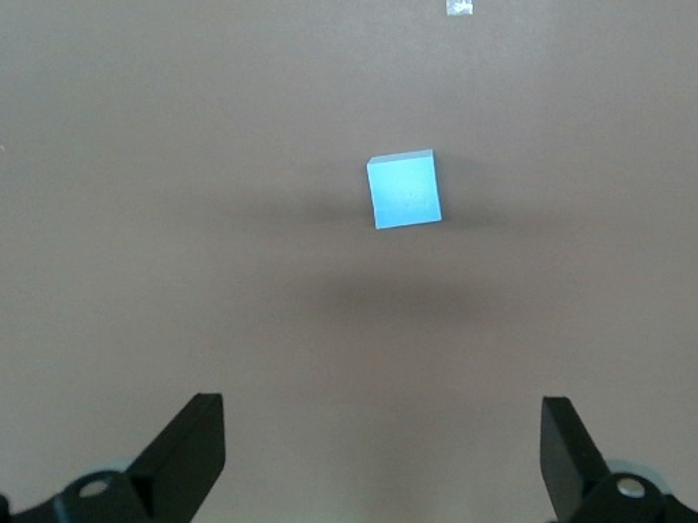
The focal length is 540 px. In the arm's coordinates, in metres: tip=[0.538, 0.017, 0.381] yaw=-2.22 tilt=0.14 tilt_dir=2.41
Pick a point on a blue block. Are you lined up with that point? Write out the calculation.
Blue block: pixel (405, 189)
Going straight down, the gripper lands at: (410, 190)
Offset right in the image ≈ -0.005 m
Offset up in the image ≈ 0.001 m
Image right, in the arm's axes = (cos(yaw), sin(yaw)) = (cos(-2.22), sin(-2.22)) = (-0.605, -0.797)
Image up, in the arm's axes = (-sin(yaw), cos(yaw)) = (0.797, -0.605)
Move = offset right * image right + offset up * image up = -0.005 * (-0.605, -0.797) + 0.001 * (0.797, -0.605) = (0.004, 0.003) m
New position = tip + move = (0.538, 0.017) + (0.004, 0.003) = (0.542, 0.020) m
Length of the move = sqrt(0.004^2 + 0.003^2) = 0.005 m
Lined up (within 0.02 m)? 0.005 < 0.02, so yes
